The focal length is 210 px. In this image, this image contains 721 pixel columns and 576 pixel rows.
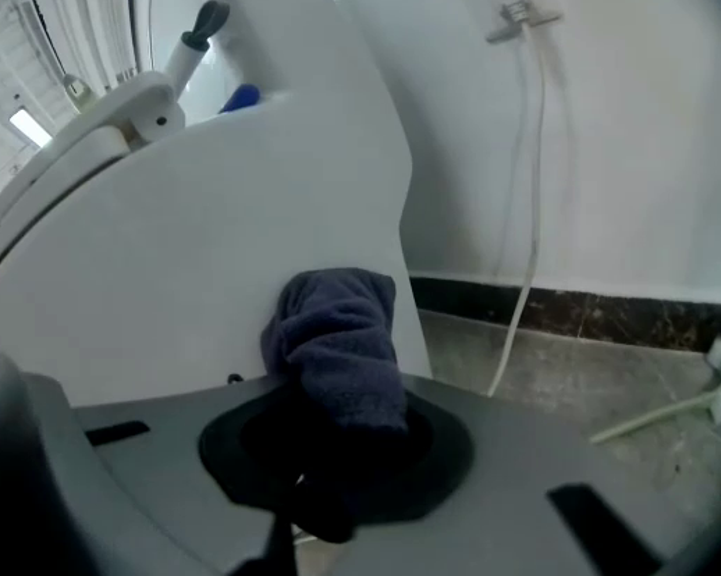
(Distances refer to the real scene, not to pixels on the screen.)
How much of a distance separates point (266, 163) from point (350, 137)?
6.4cm

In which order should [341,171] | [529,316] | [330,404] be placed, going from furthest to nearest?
[529,316] > [341,171] > [330,404]

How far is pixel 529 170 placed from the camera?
0.18 metres

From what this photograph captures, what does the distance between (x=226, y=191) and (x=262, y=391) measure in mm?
90

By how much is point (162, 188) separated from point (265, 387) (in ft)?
0.31

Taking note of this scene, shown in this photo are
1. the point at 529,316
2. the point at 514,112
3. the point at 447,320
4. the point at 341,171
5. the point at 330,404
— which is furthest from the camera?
the point at 447,320

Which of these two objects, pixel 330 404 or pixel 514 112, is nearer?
pixel 330 404

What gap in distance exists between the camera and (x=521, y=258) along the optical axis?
10.20 inches

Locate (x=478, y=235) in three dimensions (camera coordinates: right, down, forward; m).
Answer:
(0.173, -0.073, 0.284)

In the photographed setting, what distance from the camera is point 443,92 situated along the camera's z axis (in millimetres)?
178

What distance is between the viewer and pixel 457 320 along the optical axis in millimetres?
414

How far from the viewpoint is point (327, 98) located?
0.10m

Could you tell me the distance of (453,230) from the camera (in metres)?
0.31

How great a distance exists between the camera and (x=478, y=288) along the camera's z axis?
343mm

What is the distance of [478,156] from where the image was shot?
0.21m

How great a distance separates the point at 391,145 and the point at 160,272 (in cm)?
17.7

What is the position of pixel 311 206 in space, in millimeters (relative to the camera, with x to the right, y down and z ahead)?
(-28, -46, 113)

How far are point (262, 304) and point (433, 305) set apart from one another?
39.8 centimetres

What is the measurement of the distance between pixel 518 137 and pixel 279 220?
0.26 meters

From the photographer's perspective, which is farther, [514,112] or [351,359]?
[514,112]

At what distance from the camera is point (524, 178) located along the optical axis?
193 mm

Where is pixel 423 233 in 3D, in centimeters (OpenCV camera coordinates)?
(10.8, -9.2, 34.4)

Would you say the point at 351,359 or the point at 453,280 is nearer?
the point at 351,359
